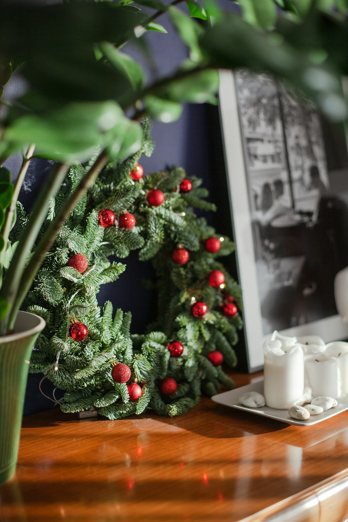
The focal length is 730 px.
Question: Now determine: the christmas wreath or the green plant leaf @ (125, 65), which is farther from the camera? Answer in JSON.
Answer: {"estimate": "christmas wreath"}

Question: Now determine: the white pillar candle @ (283, 374) or the plant stem @ (53, 234), which is farther from the camera? Answer in JSON.
Answer: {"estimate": "white pillar candle"}

Question: Could you tell me how long the white pillar candle @ (283, 374) is in the real world (centimeters)? Answer in JSON.
Answer: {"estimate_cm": 9.9}

Question: Not the length, the width: how wide is the christmas wreath (centimeters)? Answer in JSON.
Answer: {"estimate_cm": 32.7}

Question: How wide should I open the fingers to get around the white pillar candle @ (283, 374) (centimeters)? Answer in JSON.
Answer: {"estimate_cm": 5.9}

